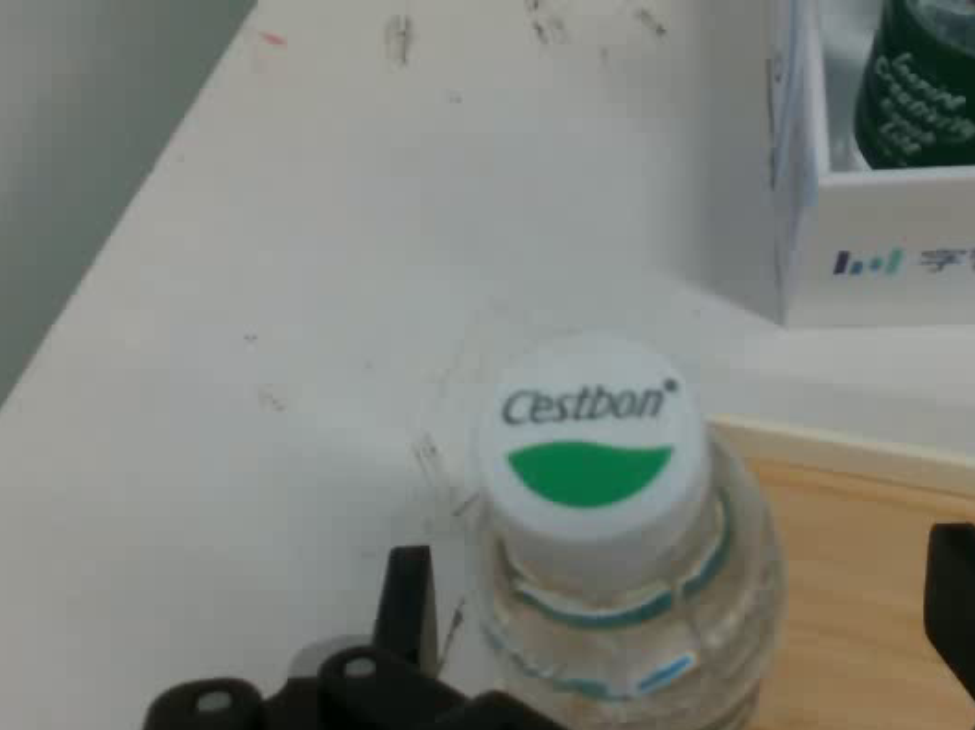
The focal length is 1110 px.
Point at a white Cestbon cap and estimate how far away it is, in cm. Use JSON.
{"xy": [594, 459], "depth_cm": 14.6}
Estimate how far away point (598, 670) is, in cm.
18.5
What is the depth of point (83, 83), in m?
0.564
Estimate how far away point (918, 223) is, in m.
0.301
